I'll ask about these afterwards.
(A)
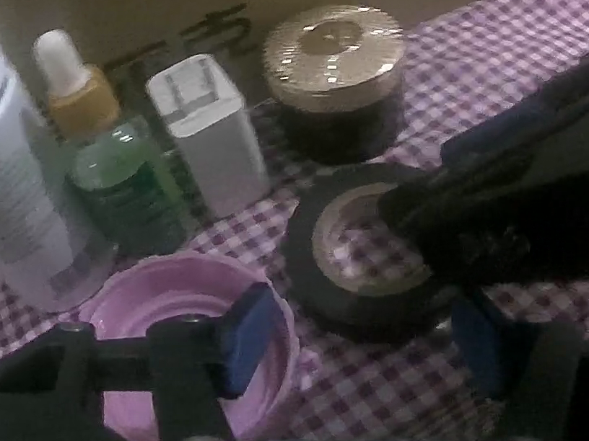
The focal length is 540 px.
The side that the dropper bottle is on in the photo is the left.
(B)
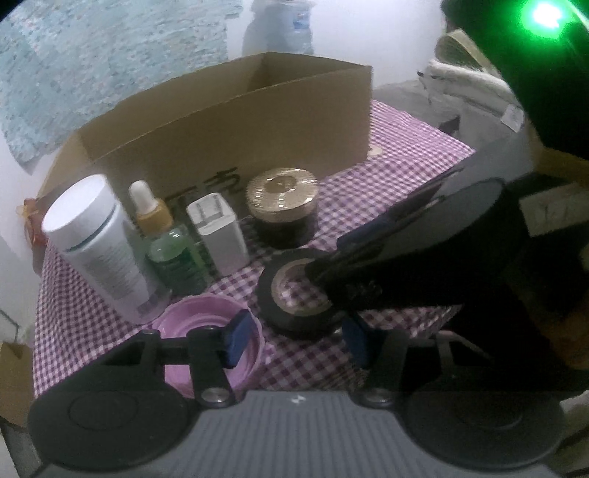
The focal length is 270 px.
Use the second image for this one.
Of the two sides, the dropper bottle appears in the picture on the left.
